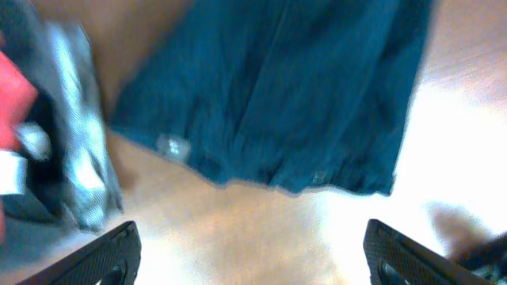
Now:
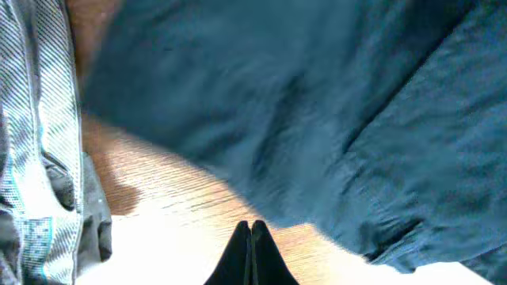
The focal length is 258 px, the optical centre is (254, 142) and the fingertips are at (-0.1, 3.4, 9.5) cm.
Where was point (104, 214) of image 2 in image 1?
[117, 188]
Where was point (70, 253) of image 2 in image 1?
[100, 206]
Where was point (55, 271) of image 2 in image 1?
[93, 217]
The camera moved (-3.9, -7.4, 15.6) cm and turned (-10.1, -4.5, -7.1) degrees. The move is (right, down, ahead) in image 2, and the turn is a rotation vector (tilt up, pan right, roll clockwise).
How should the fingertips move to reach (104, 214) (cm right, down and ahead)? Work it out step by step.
Match in image 1: (117, 188)
Lens distortion: small
Corrected for the turn = (117, 188) rotated by (10.1, 4.5, 7.1) degrees = (142, 126)
Parallax in y = 126 − 214 = -88 px
Pixels from centre = 126 − 142 = -16 px
Depth = (focal length × move down − pixels from centre × move ahead) ÷ parallax = (258 × (-7.4) − (-16) × 15.6) ÷ (-88) = (-1909.2 − (-249.6)) ÷ (-88) = -1659.6 ÷ (-88) = 18.9 cm
Right of the camera = (x − centre x) × depth ÷ focal length = (104 − 254) × 18.9 ÷ 258 = -11.0 cm
Down from the camera = (y − centre y) × depth ÷ focal length = (214 − 142) × 18.9 ÷ 258 = 5.3 cm
Offset = (right, down, depth) − fingertips = (-11.0, 5.3, 18.9) − (-0.1, 3.4, 9.5) = (-10.9, 1.9, 9.4) cm
Between the fingers? no
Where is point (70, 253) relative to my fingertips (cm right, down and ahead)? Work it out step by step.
Match in image 1: (100, 206)
Lens distortion: small
Corrected for the turn = (100, 206) rotated by (10.1, 4.5, 7.1) degrees = (126, 141)
Parallax in y = 141 − 253 = -112 px
Pixels from centre = 141 − 142 = -1 px
Depth = (focal length × move down − pixels from centre × move ahead) ÷ parallax = (258 × (-7.4) − (-1) × 15.6) ÷ (-112) = (-1909.2 − (-15.6)) ÷ (-112) = -1893.6 ÷ (-112) = 16.9 cm
Right of the camera ≈ -12.2 cm
Down from the camera ≈ 7.4 cm
Offset = (right, down, depth) − fingertips = (-12.2, 7.4, 16.9) − (-0.1, 3.4, 9.5) = (-12.1, 4.0, 7.4) cm
Between the fingers? no
